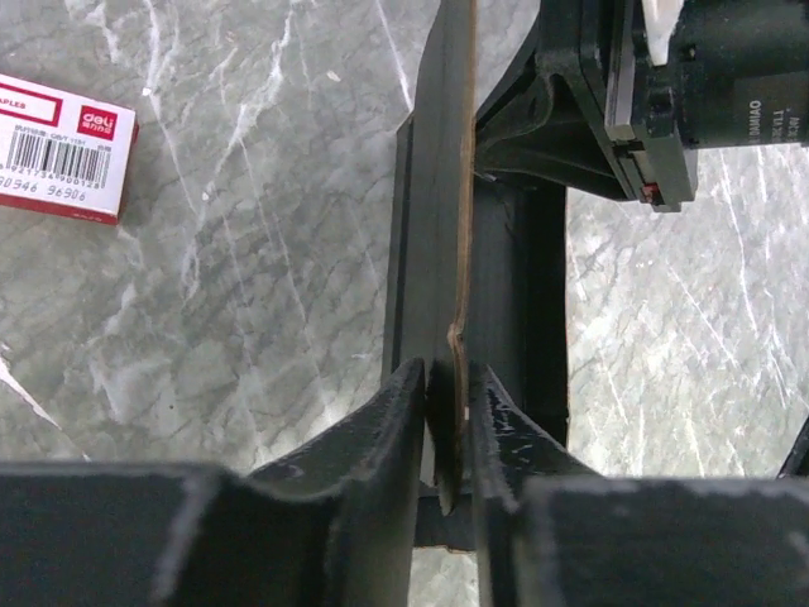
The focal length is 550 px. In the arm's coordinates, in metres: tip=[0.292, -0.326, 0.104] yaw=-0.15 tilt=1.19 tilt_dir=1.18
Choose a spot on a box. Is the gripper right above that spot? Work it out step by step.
Box: at (34, 144)
Spot straight below the gripper: (344, 391)
Offset right in the image ≈ -0.112 m
Offset up in the image ≈ 0.070 m
Image right, in the arm's axes = (cos(yaw), sin(yaw)) = (cos(-0.15), sin(-0.15)) = (0.989, -0.149)
Image up, in the arm's axes = (-sin(yaw), cos(yaw)) = (0.149, 0.989)
Move = offset right × image right + offset up × image up = -0.112 × (0.989, -0.149) + 0.070 × (0.149, 0.989) = (-0.100, 0.086) m
New position = tip + move = (0.292, -0.326) + (-0.100, 0.086) = (0.192, -0.240) m
Distance to move = √((-0.100)² + 0.086²) = 0.132 m
Lined up (within 0.02 m)? 0.132 ≥ 0.02, so no
